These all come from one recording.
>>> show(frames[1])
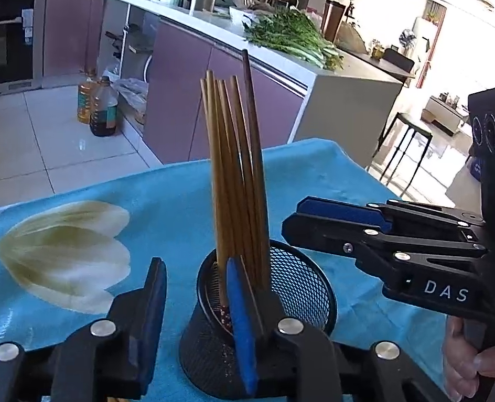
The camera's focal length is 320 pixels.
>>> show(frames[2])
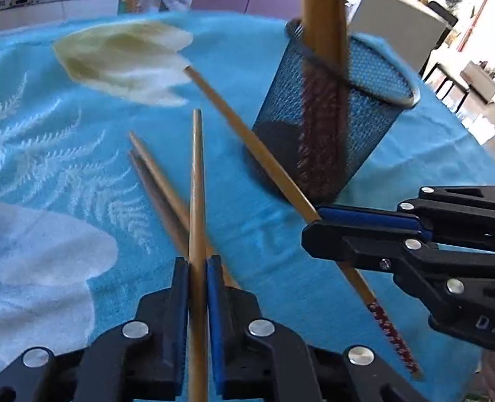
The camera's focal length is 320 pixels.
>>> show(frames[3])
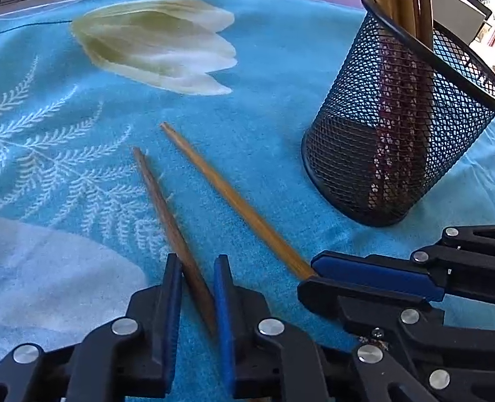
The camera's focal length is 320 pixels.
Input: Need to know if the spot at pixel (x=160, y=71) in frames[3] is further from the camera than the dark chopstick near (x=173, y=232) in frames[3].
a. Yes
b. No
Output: a.
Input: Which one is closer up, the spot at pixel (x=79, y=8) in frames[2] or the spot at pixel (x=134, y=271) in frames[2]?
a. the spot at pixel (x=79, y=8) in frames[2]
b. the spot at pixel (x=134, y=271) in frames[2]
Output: b.
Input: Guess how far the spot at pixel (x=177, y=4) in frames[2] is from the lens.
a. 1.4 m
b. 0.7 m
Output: a.
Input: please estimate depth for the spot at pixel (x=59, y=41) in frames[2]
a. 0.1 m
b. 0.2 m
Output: b.
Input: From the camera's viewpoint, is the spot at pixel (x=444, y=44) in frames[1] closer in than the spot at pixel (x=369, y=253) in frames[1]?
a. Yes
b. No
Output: b.
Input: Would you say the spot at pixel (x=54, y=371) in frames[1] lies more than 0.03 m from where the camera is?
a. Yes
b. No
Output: a.
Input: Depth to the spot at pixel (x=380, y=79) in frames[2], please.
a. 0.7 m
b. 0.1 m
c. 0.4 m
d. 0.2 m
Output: d.
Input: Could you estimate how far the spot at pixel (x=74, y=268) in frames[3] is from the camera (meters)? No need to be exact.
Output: 0.1 m
